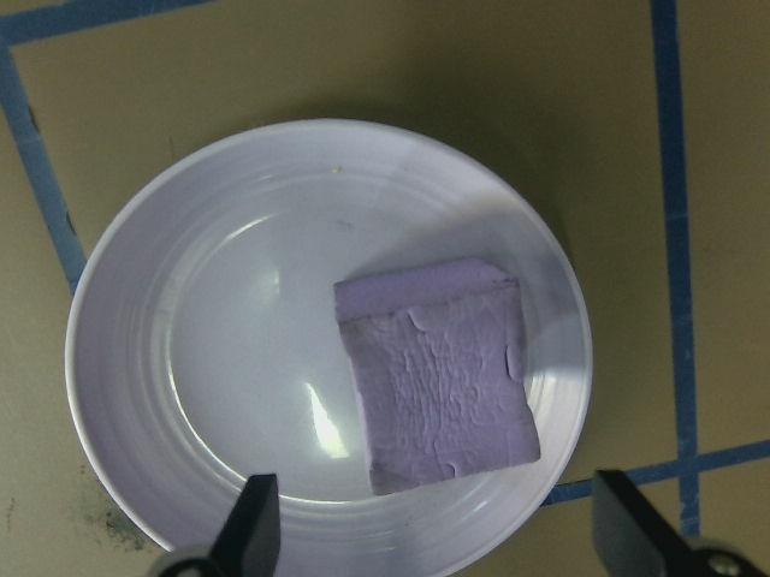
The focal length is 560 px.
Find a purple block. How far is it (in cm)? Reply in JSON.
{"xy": [440, 373], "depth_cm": 17.5}
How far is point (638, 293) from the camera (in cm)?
23.6
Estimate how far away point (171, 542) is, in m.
0.226
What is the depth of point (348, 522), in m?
0.251
